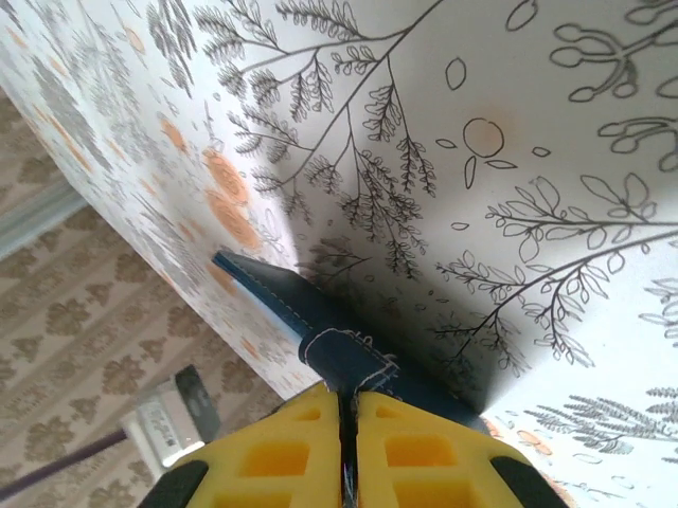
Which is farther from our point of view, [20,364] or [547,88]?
[20,364]

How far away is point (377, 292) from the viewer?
0.166 m

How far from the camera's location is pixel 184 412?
0.213 m

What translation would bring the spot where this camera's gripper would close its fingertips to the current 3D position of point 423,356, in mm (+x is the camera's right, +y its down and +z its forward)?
(34, 8, 84)

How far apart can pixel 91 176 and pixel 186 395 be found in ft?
1.212

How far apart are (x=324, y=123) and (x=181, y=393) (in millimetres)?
169

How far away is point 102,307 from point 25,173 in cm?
25.4

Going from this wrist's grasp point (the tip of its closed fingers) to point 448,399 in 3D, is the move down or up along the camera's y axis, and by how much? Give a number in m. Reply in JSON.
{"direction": "down", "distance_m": 0.024}

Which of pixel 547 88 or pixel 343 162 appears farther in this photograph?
pixel 343 162

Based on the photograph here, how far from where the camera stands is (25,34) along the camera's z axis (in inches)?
10.37

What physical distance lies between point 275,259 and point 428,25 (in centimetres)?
16.4

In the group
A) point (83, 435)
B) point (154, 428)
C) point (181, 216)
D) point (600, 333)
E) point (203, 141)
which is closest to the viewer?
point (600, 333)

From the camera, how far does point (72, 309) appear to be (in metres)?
0.717

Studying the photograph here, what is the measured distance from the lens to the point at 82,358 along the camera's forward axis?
27.33 inches

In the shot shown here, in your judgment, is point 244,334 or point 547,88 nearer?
point 547,88

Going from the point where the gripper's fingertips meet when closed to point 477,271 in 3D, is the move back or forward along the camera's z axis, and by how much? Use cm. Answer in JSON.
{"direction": "forward", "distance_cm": 2.0}

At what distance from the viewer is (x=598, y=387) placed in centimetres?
11.1

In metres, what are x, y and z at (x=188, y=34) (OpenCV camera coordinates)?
(-0.050, -0.071, 0.133)

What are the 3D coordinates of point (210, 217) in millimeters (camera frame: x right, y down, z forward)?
(-82, -22, 256)

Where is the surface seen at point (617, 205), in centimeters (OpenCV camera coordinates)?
(4.9, -0.9, 7.4)

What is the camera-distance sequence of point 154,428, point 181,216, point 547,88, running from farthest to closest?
point 181,216
point 154,428
point 547,88

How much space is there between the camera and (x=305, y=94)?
0.370ft

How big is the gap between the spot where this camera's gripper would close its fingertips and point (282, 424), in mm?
24

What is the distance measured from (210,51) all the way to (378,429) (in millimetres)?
122

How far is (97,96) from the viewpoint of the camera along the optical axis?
0.812 ft

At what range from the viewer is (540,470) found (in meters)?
0.173

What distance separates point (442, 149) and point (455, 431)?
2.30 inches
